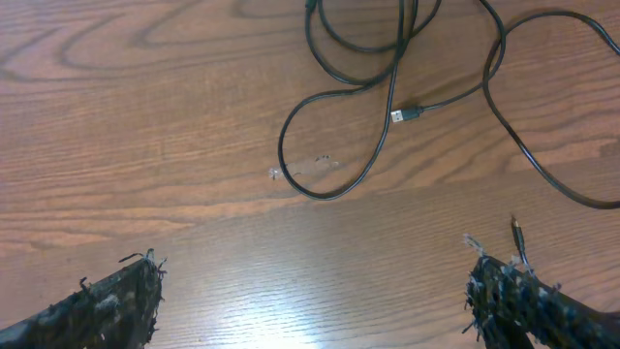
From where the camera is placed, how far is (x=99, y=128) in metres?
0.395

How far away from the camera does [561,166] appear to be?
13.64 inches

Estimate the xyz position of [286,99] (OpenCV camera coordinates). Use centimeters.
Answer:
(-2.5, -8.9, 38.0)

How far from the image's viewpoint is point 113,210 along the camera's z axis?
38.2 centimetres

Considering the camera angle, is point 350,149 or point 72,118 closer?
point 350,149

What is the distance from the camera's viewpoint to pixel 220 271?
364 millimetres

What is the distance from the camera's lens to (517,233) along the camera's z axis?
34.1 cm

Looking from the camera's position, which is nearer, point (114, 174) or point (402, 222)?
point (402, 222)

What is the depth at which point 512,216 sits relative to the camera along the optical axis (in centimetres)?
34.5

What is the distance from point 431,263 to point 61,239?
442 millimetres

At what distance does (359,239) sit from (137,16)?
0.401 metres

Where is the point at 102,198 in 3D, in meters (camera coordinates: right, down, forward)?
(-0.253, 0.031, 0.385)

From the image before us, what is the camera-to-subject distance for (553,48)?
0.361 m

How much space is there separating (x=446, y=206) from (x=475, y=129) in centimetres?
9.5

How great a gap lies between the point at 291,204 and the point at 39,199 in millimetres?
319

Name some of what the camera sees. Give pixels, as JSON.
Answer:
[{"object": "cables", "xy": [387, 97]}]

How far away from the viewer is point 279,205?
367 millimetres
